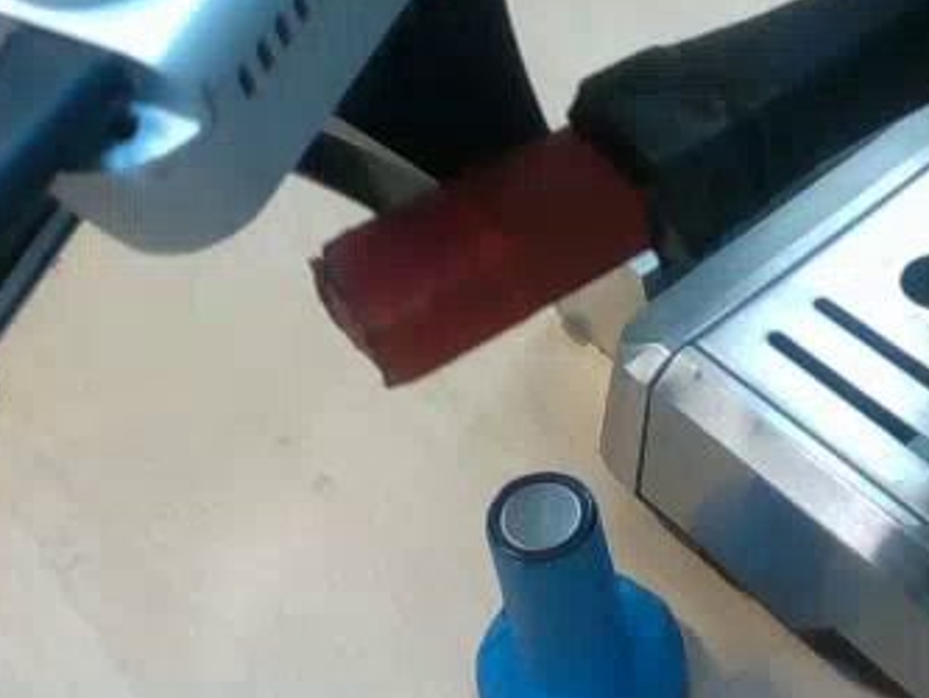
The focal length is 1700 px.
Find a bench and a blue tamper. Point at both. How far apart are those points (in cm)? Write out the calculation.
Bench: pixel (210, 554), depth ≈ 46.5 cm
Blue tamper: pixel (576, 651), depth ≈ 38.2 cm
Gap across the image ≈ 9.5 cm
Depth gap = 46.5 - 38.2 = 8.3 cm
Straight-line distance = sqrt(gap across the image^2 + depth gap^2) = sqrt(9.5^2 + 8.3^2) = 12.6 cm
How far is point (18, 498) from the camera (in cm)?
49.1
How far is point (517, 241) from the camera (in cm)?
24.3
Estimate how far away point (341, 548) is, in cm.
45.8
